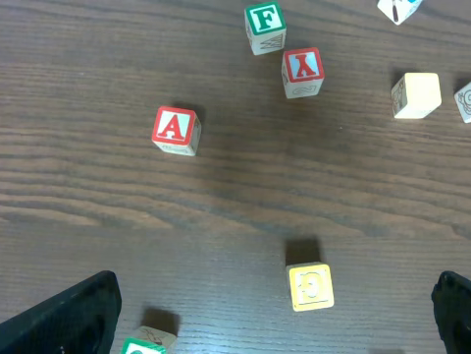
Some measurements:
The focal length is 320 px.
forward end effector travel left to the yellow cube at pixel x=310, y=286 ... 4.1in
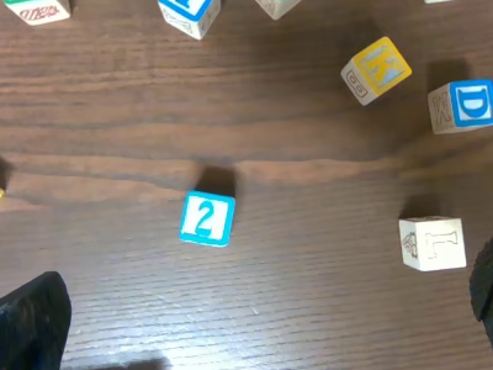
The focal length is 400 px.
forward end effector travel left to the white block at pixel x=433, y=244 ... 5.2in
